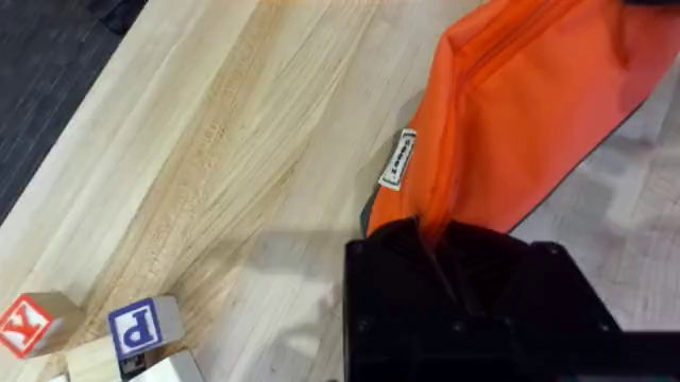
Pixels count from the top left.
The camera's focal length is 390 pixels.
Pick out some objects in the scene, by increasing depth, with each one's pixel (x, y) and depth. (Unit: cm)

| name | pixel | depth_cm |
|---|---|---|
| wooden letter block | [145, 325] | 23.4 |
| wooden letter block | [35, 324] | 23.7 |

